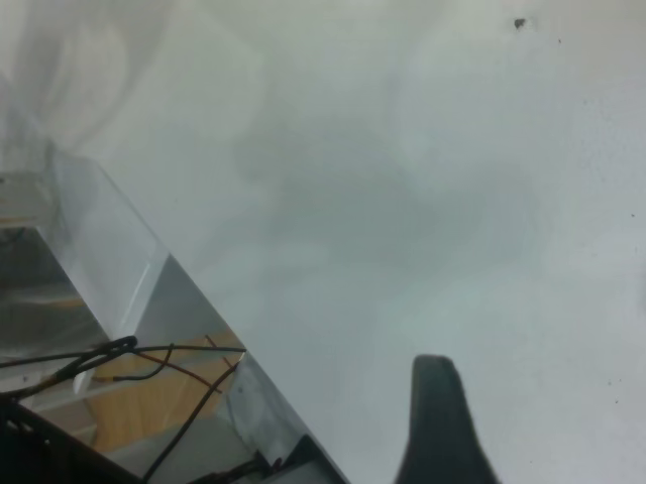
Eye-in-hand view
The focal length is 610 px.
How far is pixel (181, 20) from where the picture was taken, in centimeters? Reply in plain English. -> The distance between the lens and pixel (181, 20) is 40.1 centimeters.
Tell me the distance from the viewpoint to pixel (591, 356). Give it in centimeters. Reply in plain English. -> Pixel (591, 356) sits 24.8 centimeters from the camera.
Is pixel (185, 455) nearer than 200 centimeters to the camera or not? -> yes
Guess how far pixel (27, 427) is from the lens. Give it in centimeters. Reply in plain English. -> The z-distance from the camera to pixel (27, 427) is 52.8 centimeters.
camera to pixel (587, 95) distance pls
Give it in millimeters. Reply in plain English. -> The estimated depth of pixel (587, 95) from the camera is 241 millimeters.
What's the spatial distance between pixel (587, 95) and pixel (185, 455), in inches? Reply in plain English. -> The distance separating pixel (587, 95) and pixel (185, 455) is roughly 30.2 inches.
